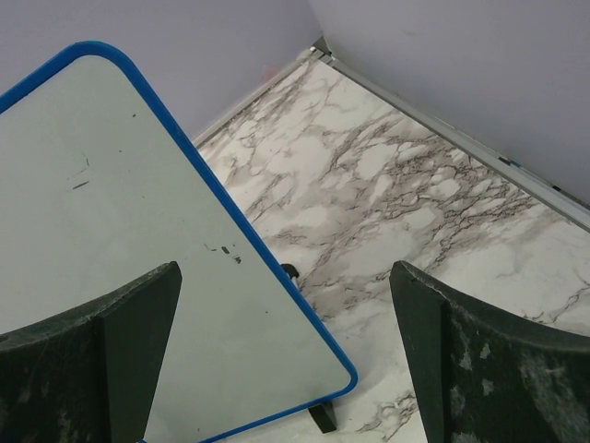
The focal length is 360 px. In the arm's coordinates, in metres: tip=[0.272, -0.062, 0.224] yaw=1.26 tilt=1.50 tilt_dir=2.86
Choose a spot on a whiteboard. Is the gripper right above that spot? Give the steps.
Whiteboard: at (109, 194)
Going straight down, the gripper lands at: (401, 377)
Offset right in the picture ≈ -0.100 m
Offset up in the picture ≈ 0.062 m
Picture right, in the arm's axes = (cos(yaw), sin(yaw)) = (cos(1.26), sin(1.26)) = (0.306, 0.952)
Picture up, in the arm's axes = (-sin(yaw), cos(yaw)) = (-0.952, 0.306)
Move = offset right · picture right + offset up · picture up = -0.100 · (0.306, 0.952) + 0.062 · (-0.952, 0.306) = (-0.090, -0.076) m
New position = tip + move = (0.272, -0.062) + (-0.090, -0.076) = (0.182, -0.138) m
Distance to move = √((-0.090)² + (-0.076)²) = 0.118 m
Lined up (within 0.02 m)? 0.118 ≥ 0.02, so no
